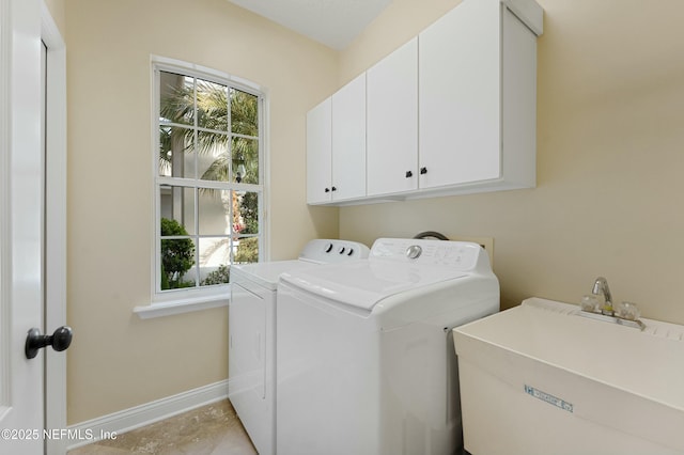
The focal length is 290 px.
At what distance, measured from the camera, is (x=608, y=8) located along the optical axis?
1144 mm

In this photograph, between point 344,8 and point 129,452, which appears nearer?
point 129,452

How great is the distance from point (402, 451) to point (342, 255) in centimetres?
127

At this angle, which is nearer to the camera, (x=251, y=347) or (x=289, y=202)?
(x=251, y=347)

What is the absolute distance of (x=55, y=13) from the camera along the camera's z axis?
1.39 metres

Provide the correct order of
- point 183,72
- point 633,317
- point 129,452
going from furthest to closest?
1. point 183,72
2. point 129,452
3. point 633,317

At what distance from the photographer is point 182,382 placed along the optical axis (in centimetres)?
191

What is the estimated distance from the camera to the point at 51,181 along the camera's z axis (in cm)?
148

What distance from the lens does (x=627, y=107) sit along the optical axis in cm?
109

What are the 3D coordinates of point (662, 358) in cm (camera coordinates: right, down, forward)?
(100, 41, 89)

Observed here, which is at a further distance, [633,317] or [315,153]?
[315,153]

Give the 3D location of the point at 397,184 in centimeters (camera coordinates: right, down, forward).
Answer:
(31, -24, 159)

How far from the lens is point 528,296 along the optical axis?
4.50 ft

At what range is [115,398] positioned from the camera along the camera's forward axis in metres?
1.70

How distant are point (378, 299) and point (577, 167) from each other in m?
1.06

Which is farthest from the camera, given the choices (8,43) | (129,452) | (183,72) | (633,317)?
(183,72)

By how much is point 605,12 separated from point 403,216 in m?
1.31

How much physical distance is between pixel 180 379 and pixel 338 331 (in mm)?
1551

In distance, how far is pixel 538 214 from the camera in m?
1.34

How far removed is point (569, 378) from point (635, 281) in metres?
0.68

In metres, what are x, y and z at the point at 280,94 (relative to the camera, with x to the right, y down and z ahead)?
(-0.50, -1.08, 2.32)

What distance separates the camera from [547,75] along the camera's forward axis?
1.31 metres

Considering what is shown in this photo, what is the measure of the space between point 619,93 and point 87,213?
2610 mm
